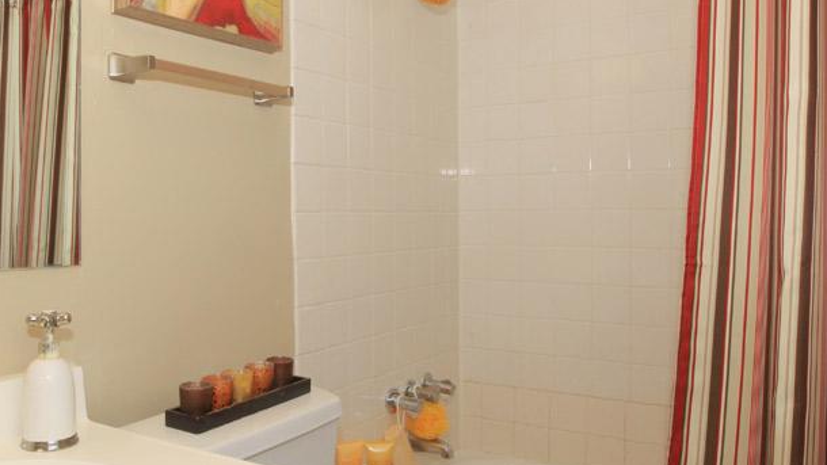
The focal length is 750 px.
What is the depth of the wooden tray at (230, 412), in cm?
136.0
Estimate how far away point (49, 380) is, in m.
1.10
